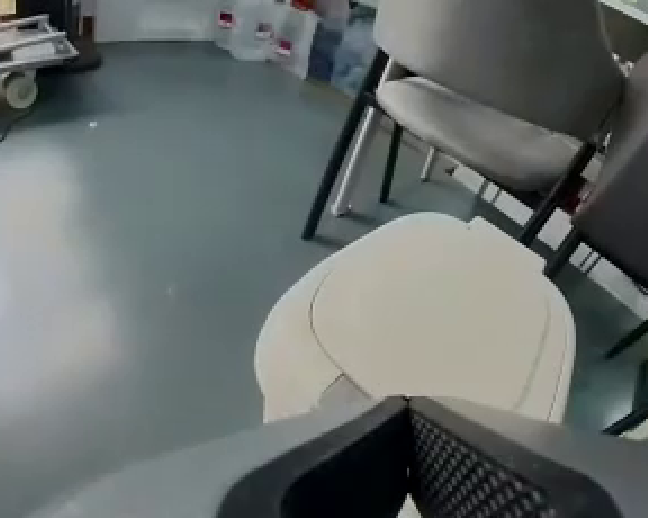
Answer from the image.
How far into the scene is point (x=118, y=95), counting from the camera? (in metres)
It's 1.324 metres away.

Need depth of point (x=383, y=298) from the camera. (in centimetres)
24.5 centimetres from the camera.

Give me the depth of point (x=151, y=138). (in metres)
Close to 1.134 metres.

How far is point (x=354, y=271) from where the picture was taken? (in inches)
10.2 inches, roughly.

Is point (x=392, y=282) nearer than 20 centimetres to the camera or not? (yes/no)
no

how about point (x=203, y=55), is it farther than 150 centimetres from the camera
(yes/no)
yes

